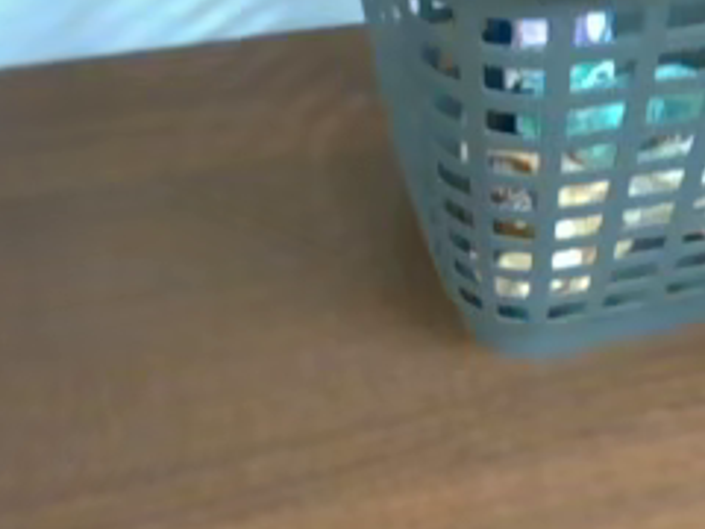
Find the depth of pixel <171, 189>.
It's roughly 66.8 centimeters from the lens.

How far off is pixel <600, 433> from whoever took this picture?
Maybe 49.9 centimeters.

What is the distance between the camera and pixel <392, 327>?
Close to 56.6 centimeters.

